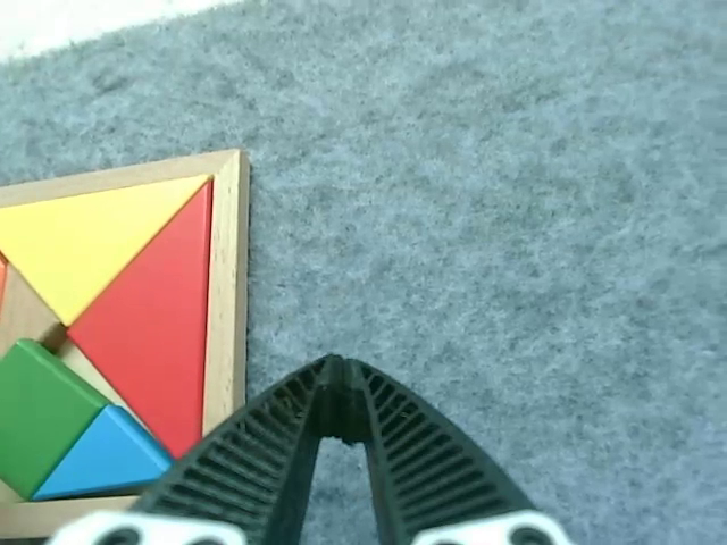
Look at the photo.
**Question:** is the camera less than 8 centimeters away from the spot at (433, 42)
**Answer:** No

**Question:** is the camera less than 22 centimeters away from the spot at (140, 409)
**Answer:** Yes

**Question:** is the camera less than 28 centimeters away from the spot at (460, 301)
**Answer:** Yes

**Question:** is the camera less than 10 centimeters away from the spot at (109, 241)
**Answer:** No

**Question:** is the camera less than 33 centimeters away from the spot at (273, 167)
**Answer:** Yes

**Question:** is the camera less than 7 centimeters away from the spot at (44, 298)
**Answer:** No

